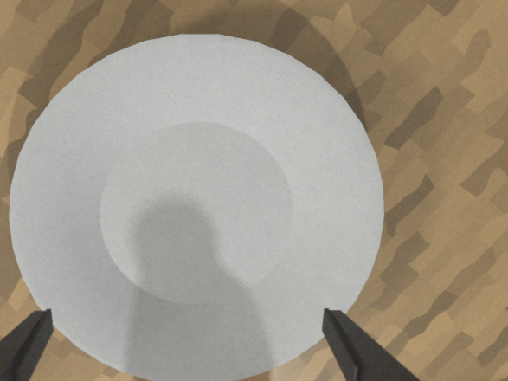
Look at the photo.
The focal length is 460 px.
The forward distance from the fingertips along the gripper's pointing direction to the plate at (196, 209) is 8.5 cm.
Compared with the fingertips, the spot at (408, 164) sits off to the side by 9.5 cm right.
The spot at (468, 39) lies roughly 15.9 cm from the fingertips.
In the gripper's own frame, the plate's up/down displacement from the approach line is 0.1 cm up.
Before approaching the spot at (236, 128), the arm must first move 2.0 cm right and 3.6 cm up.
Pointing the TCP at the spot at (408, 164) means moving it in the image up.
